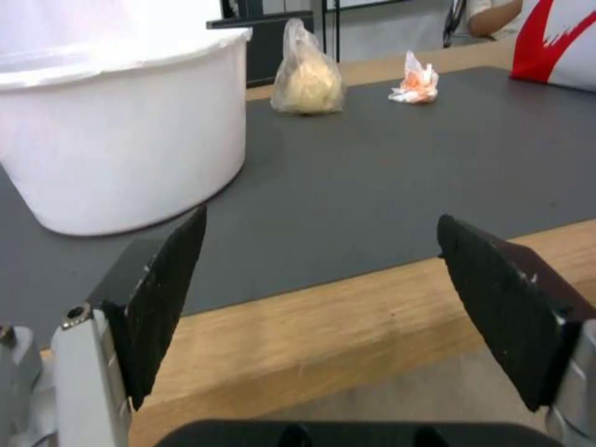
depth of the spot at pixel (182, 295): 10.8cm
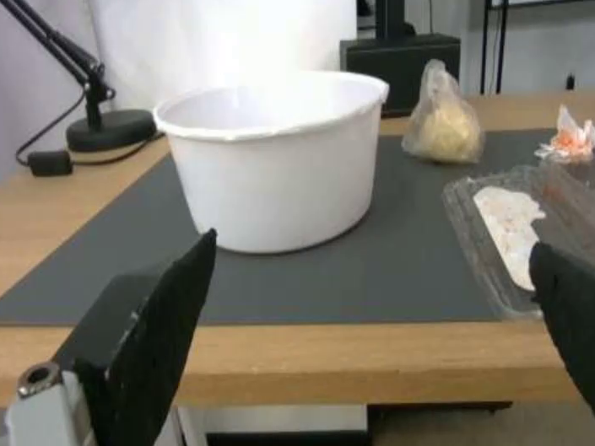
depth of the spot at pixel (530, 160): 48.2cm
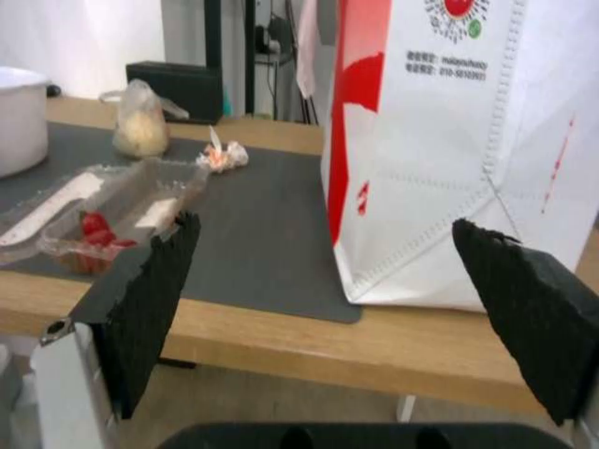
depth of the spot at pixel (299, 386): 115.8cm
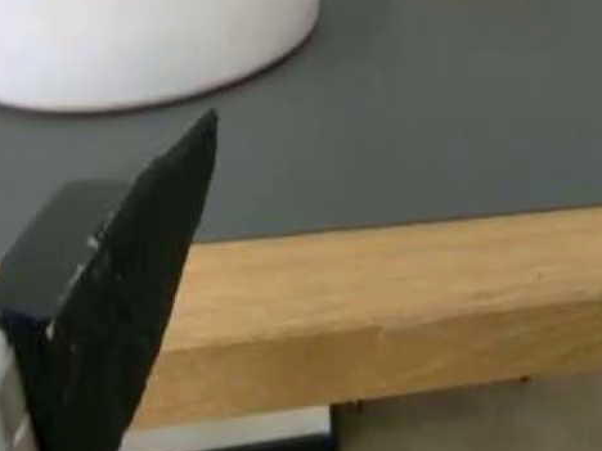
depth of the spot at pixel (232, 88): 29.0cm
